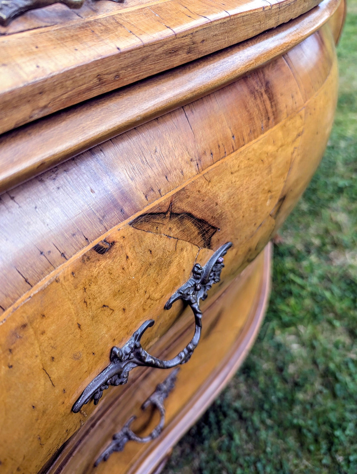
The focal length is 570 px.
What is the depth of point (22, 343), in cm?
25.3
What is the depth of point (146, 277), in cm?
28.6
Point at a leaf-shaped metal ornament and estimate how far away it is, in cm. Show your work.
Position in the image: (134, 345)
Endpoints: (76, 412), (231, 243)
Span in the image = √((231 − 76)² + (412 − 243)²) = 229 px
Real span ≈ 12.0 cm
Depth = focal length × real span ÷ span in the image = 570 × 12.0 ÷ 229 = 29.9 cm
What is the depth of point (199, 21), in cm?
27.9
